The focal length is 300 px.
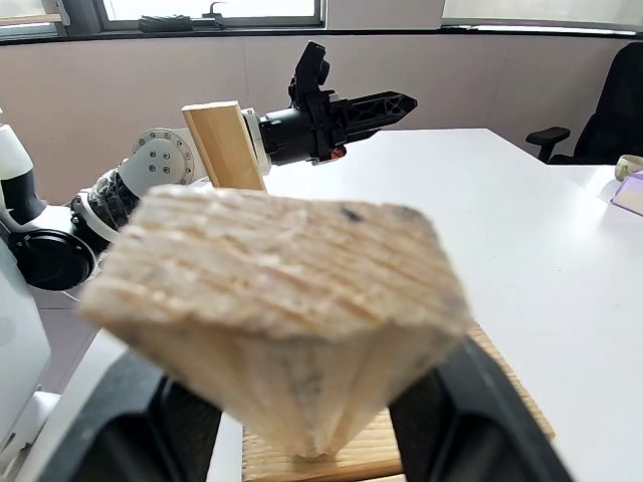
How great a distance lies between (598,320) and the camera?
0.34 meters

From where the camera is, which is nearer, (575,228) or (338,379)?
(338,379)

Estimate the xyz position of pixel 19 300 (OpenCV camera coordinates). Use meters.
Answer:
(-0.247, 0.035, 0.255)

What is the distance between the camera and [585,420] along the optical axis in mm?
257

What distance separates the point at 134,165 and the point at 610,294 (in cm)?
55.1

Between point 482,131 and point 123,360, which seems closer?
point 123,360

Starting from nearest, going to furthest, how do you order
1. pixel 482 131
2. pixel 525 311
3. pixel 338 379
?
pixel 338 379 < pixel 525 311 < pixel 482 131

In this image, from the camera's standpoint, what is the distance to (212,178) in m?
0.21

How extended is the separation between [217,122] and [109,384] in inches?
7.13

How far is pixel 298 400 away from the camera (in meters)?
0.06

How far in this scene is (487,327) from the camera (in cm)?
33.3

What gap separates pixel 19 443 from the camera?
0.23 metres

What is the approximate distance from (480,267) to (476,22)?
1.42 m

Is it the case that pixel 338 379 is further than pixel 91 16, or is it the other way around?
pixel 91 16

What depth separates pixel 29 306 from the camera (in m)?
0.27

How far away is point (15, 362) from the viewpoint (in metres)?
0.24

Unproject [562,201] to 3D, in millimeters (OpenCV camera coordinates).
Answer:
(450, -104, 549)

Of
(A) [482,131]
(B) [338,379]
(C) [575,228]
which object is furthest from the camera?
(A) [482,131]

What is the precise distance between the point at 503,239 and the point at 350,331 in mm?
501

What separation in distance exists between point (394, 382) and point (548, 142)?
1481mm

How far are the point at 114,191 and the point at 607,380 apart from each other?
1.644ft

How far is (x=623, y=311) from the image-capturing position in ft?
1.14

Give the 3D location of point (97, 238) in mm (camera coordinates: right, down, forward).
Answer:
(-210, -20, 301)
